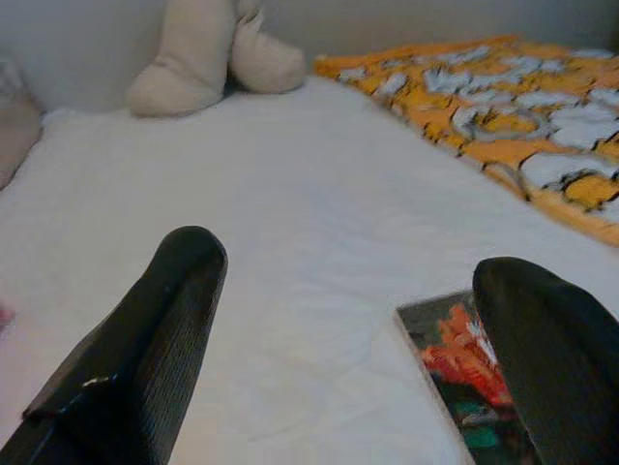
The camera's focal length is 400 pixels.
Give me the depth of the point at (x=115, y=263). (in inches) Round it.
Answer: I'd estimate 20 inches.
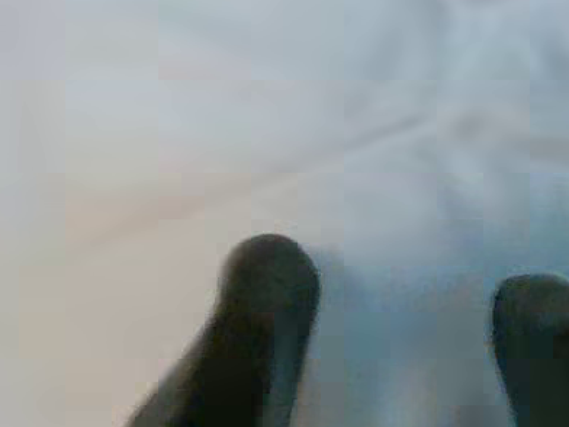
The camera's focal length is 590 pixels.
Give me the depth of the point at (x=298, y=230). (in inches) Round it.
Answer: I'd estimate 5 inches.
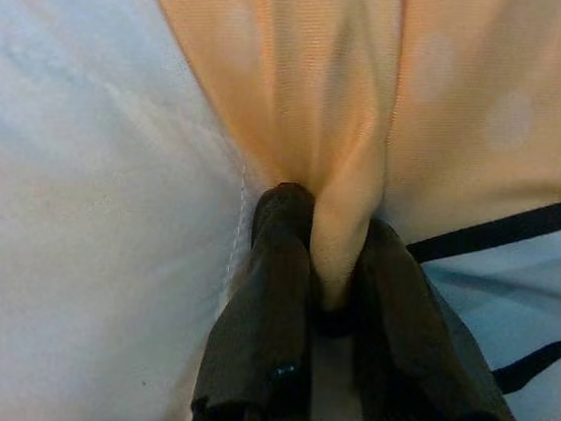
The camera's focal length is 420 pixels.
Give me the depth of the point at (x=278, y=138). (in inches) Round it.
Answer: I'd estimate 3 inches.
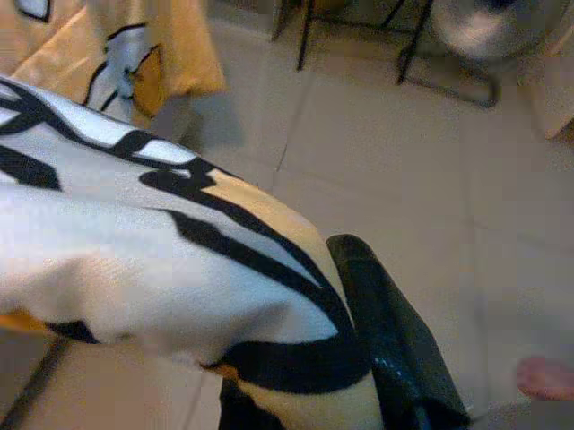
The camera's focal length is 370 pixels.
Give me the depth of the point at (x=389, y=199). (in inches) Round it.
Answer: I'd estimate 36 inches.
